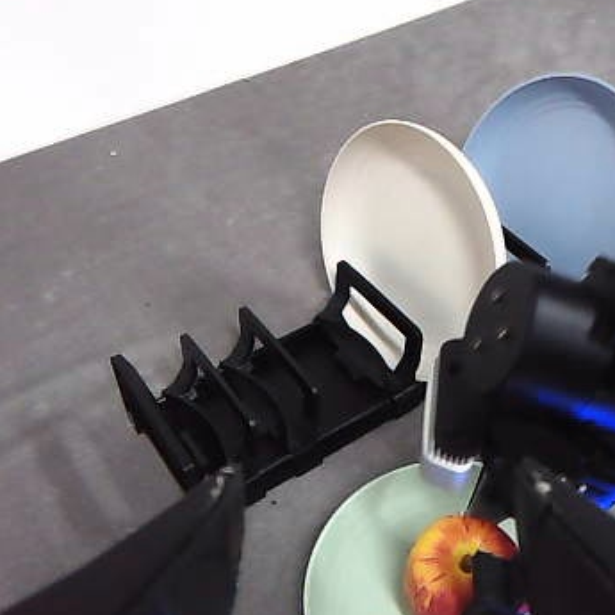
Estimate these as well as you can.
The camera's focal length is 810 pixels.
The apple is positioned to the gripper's right.
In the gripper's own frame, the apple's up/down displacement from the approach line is 0.232 m down.
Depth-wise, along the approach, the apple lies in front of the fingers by 0.285 m.
